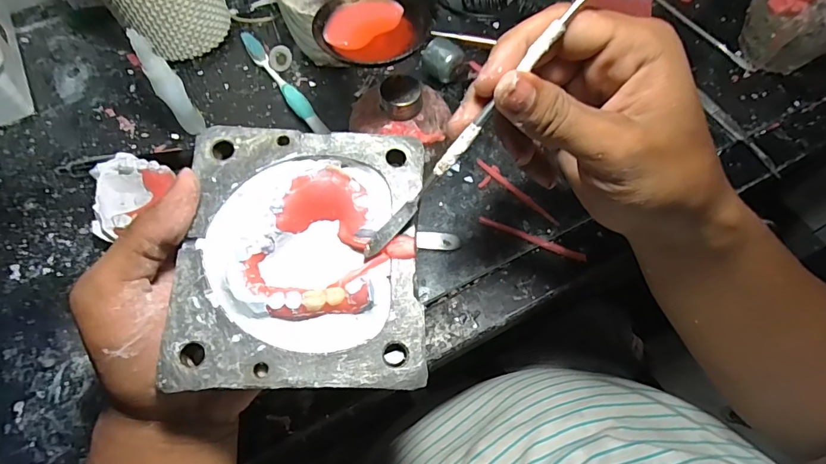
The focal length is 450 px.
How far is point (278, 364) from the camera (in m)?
0.202
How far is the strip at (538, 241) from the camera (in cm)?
32.2
